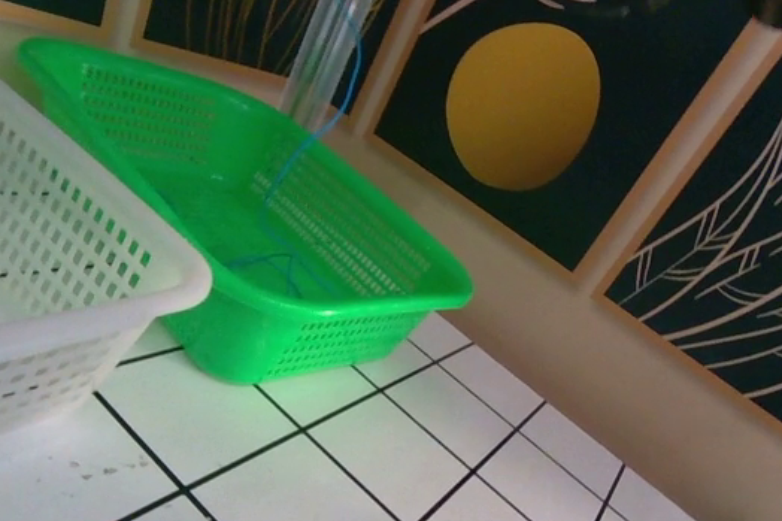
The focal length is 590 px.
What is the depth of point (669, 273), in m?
0.610
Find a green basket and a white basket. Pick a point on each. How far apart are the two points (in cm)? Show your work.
Green basket: pixel (326, 273), depth ≈ 58.7 cm
White basket: pixel (61, 266), depth ≈ 33.5 cm
Difference across the image ≈ 11.7 cm
Depth difference = 58.7 - 33.5 = 25.2 cm
Straight-line distance = √(difference across the image² + depth difference²) = √(11.7² + 25.2²) = 27.8 cm
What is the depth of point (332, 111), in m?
0.767
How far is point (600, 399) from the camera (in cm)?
66.9
